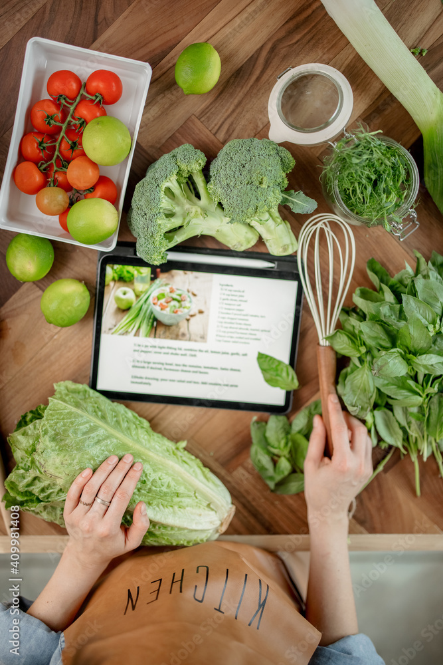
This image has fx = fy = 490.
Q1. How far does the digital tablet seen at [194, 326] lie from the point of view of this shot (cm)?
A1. 59.4 centimeters

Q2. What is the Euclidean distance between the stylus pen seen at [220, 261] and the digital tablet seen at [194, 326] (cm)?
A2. 8.6 centimeters

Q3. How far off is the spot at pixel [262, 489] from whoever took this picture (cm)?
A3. 60.3 centimeters

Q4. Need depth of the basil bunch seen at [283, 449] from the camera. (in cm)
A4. 58.2 centimeters

